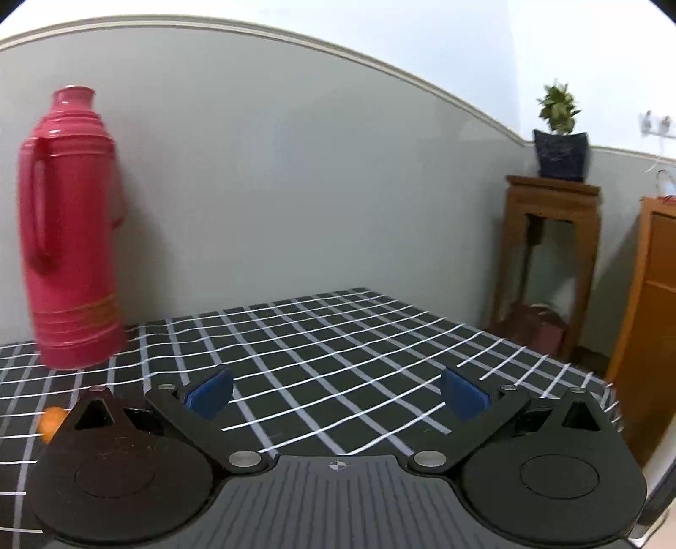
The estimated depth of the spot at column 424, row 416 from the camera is 28 cm.
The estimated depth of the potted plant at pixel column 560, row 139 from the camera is 70 cm.
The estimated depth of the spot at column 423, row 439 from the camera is 24 cm.
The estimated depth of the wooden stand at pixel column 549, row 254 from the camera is 106 cm.
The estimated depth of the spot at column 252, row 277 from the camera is 56 cm.
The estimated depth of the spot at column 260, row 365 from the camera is 36 cm.
